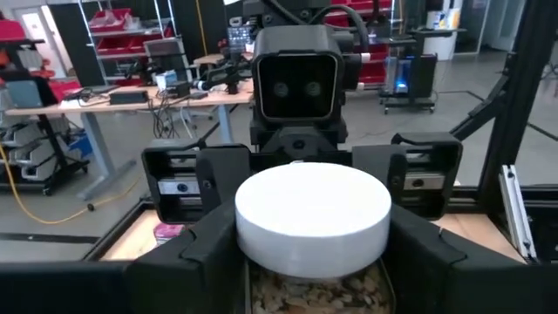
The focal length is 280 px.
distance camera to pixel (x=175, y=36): 4.59 meters
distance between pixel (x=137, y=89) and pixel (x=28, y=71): 0.92 meters
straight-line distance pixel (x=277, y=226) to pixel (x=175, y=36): 5.24 meters
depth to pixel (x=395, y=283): 0.08 meters
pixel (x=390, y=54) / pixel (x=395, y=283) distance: 4.29 meters
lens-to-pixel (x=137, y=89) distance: 2.09 meters
